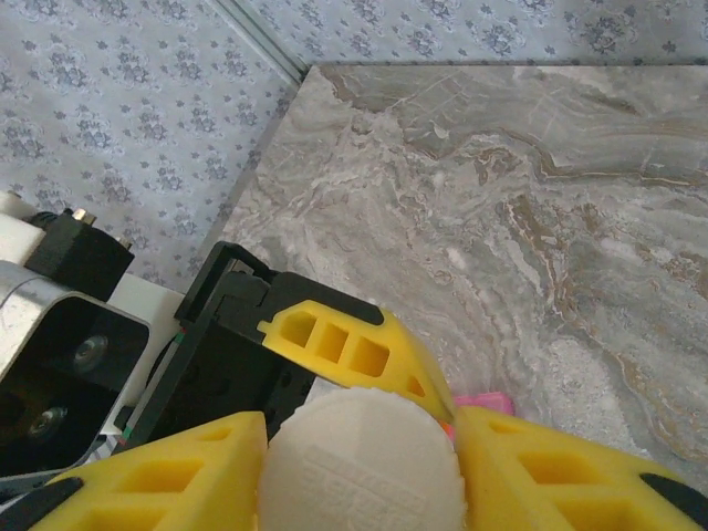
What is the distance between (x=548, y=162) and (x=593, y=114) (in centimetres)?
6.6

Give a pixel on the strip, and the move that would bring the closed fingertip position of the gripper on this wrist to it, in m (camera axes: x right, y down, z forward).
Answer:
(483,397), offset (0.115, 0.083, 0.295)

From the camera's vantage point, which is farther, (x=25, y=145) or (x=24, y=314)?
(x=25, y=145)

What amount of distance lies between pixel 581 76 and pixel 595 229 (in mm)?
187

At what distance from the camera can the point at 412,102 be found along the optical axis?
23.87 inches

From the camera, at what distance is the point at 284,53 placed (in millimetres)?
791

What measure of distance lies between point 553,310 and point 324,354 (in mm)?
331

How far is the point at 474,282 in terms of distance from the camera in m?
0.458

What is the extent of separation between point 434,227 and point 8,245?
0.446 m

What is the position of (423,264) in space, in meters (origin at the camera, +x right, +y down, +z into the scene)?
(0.078, -0.001, 0.501)

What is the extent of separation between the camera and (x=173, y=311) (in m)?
0.158

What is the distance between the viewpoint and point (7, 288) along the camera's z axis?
0.090 m

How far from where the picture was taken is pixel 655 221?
1.249 feet

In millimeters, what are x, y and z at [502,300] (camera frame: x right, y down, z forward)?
(148, 34, 433)

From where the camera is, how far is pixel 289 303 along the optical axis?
0.463 ft

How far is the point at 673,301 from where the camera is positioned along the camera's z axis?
13.88 inches

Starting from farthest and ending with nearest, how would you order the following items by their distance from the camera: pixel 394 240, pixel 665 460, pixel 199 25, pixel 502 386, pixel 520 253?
1. pixel 199 25
2. pixel 394 240
3. pixel 520 253
4. pixel 502 386
5. pixel 665 460

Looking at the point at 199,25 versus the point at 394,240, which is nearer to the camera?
the point at 394,240
